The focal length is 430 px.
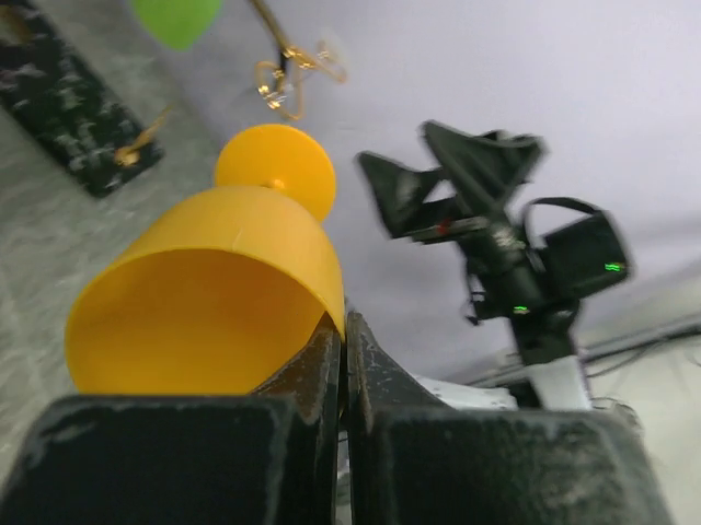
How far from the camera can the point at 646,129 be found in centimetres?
64.8

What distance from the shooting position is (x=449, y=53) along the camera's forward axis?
64.1 cm

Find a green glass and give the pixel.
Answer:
[175,16]

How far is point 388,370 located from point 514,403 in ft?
1.767

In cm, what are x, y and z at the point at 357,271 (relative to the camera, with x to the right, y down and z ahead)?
(1.6, 1.2, 83.7)

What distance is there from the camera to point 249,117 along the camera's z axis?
0.750m

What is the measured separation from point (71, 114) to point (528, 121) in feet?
2.073

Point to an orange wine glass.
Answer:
[208,295]

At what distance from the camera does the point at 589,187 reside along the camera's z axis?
2.310ft

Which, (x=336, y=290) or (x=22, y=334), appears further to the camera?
(x=22, y=334)

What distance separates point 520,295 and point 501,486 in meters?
0.388

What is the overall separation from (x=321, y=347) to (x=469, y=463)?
0.088 metres

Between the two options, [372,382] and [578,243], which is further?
[578,243]

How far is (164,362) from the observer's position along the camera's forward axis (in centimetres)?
15.8

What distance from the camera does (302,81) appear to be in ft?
2.308

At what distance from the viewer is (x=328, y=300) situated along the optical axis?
124 millimetres

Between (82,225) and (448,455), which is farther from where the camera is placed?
(82,225)

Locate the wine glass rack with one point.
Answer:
(287,76)

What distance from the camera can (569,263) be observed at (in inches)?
14.60

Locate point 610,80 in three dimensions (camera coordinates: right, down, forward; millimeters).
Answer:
(386, -274, 626)
